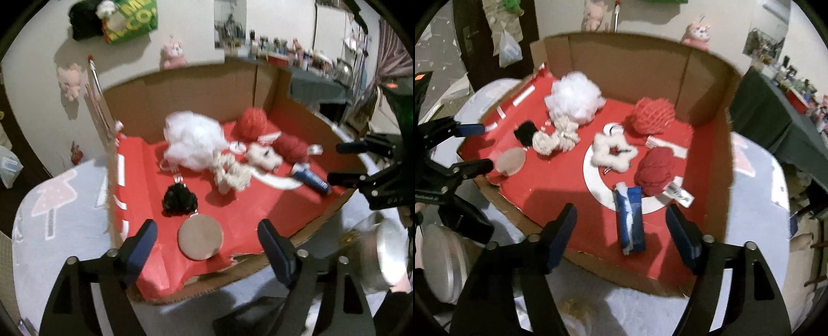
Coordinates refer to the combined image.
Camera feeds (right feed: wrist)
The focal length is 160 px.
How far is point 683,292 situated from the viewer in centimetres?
10.0

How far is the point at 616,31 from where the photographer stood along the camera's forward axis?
0.183 meters

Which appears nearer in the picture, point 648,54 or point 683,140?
point 648,54

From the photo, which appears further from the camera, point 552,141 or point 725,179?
point 552,141

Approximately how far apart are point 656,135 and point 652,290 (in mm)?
215

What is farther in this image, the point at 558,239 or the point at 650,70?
the point at 650,70

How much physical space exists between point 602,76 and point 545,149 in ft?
0.573

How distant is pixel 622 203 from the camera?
0.165 m

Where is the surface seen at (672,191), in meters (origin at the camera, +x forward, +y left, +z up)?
(0.160, -0.055, -0.028)

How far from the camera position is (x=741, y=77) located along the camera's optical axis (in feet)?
0.447

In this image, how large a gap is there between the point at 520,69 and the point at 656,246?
64.54 inches

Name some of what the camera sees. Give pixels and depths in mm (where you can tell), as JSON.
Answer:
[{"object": "blue tissue pack", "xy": [630, 219], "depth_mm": 156}, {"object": "white fluffy star", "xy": [612, 152], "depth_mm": 216}, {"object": "red plush", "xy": [656, 169], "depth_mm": 175}, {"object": "dark green table", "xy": [776, 124]}, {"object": "red net ball", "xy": [653, 114]}]

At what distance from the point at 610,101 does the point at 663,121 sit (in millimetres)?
127

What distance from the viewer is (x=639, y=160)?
0.221m

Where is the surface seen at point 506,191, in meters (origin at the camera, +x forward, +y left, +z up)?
(0.174, 0.154, -0.036)

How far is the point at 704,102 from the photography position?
21.8 centimetres

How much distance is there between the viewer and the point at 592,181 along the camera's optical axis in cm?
19.8

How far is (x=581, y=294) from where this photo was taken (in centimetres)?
12.6
